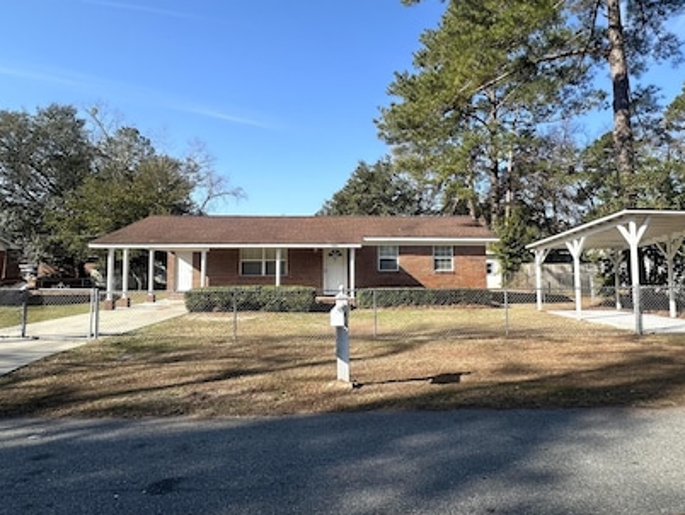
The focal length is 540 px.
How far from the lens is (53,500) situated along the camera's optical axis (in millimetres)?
3700

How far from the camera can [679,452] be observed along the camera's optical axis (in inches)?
169

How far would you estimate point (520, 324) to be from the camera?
1443cm

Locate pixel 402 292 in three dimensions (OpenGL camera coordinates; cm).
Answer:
(226, -126, -1986)

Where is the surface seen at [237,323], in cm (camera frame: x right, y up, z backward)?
(-282, -177, -1505)

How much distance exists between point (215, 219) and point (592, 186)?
22.0 metres

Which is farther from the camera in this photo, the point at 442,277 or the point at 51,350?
the point at 442,277

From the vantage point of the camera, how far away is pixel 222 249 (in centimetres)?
2443

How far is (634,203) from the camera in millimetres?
19928

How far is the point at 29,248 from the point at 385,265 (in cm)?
2727

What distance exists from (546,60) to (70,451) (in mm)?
20512

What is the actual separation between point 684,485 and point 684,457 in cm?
63

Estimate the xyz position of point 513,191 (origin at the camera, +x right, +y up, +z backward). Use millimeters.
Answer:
(11294, 4319, -34880)

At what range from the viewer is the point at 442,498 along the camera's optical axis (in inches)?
140

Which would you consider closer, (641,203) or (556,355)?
(556,355)

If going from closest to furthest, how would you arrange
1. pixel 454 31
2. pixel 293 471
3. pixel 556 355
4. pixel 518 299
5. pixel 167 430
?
pixel 293 471 < pixel 167 430 < pixel 556 355 < pixel 454 31 < pixel 518 299

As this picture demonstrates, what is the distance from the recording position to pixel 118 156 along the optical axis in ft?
135

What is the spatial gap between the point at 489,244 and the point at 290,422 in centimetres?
2071

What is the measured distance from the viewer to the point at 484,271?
2368cm

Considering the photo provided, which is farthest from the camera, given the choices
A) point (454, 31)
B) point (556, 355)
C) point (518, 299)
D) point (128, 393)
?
point (518, 299)

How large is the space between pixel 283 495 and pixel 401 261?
20680mm

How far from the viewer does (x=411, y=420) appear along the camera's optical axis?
18.0ft

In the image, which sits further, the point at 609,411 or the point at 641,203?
the point at 641,203
